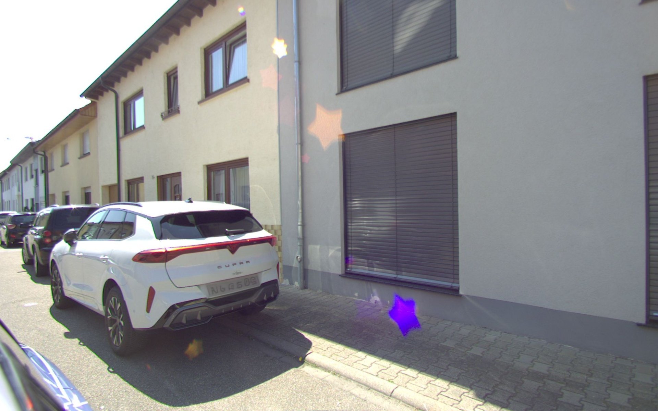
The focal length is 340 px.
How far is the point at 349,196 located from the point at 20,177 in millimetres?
42734

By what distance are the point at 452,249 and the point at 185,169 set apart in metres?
7.35

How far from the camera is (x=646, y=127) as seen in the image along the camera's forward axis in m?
3.04

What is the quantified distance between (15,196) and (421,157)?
4577cm

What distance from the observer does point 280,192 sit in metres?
6.44

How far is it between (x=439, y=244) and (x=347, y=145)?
2.06 metres

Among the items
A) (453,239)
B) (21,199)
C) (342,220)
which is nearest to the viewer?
(453,239)

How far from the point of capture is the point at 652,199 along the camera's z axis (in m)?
3.03

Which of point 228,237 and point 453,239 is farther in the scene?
point 453,239

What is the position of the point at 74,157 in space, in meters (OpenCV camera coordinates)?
(-13.31, -2.43, 18.23)

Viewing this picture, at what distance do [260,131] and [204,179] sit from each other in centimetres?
251

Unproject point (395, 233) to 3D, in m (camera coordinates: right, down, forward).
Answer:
(1.04, 0.41, 4.92)

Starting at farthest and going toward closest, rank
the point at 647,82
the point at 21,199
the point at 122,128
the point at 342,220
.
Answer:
1. the point at 21,199
2. the point at 122,128
3. the point at 342,220
4. the point at 647,82

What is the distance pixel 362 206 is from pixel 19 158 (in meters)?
33.3

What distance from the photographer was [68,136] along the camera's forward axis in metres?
18.3

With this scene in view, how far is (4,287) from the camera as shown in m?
7.04

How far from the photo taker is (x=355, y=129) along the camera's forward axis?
207 inches

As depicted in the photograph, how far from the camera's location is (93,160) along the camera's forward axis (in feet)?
51.3

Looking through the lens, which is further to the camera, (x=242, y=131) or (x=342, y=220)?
(x=242, y=131)

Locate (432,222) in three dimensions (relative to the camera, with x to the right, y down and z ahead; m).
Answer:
(1.44, 0.23, 4.55)

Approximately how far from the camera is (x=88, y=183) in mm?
16276

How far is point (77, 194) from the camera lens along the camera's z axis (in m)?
17.9

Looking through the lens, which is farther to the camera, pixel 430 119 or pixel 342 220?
pixel 342 220
